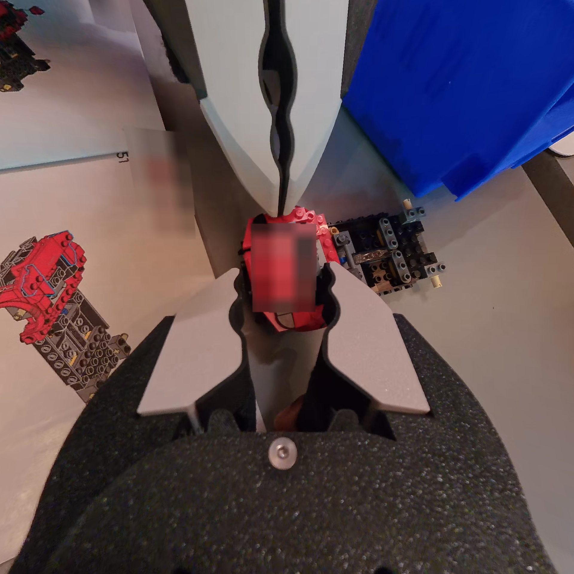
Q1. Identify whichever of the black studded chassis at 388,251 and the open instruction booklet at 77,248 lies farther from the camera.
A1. The black studded chassis

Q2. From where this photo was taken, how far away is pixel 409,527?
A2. About 1.6 inches

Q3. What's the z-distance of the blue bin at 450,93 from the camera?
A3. About 4.7 inches

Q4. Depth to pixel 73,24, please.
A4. About 6.4 inches

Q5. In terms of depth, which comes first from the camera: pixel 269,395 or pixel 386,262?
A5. Pixel 269,395

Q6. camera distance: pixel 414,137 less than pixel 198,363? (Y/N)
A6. N

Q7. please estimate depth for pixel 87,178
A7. About 5.6 inches

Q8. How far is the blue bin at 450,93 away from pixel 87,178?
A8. About 8.0 inches

